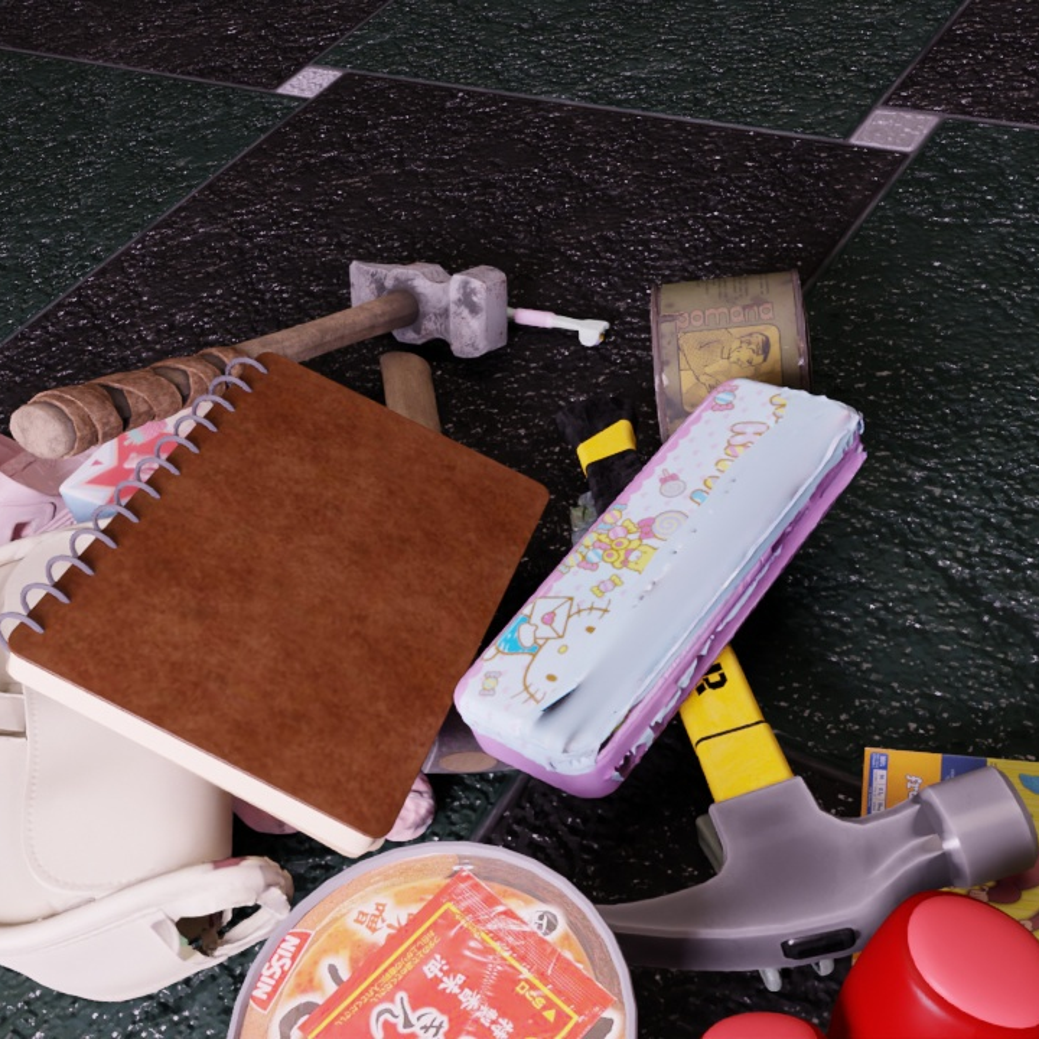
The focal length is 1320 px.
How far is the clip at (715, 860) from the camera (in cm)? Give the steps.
Edges: (695, 821), (827, 976)
Real size ≈ 7.9 cm
Size in pixels = √((827 − 695)² + (976 − 821)²) = 204 px
Depth = focal length × real size ÷ size in pixels = 1320 × 7.9 ÷ 204 = 51.1 cm
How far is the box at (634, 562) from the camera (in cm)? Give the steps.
Edges: (814, 396), (513, 768)
Real size ≈ 19.7 cm
Size in pixels = √((814 − 513)² + (768 − 396)²) = 479 px
Depth = focal length × real size ÷ size in pixels = 1320 × 19.7 ÷ 479 = 54.3 cm
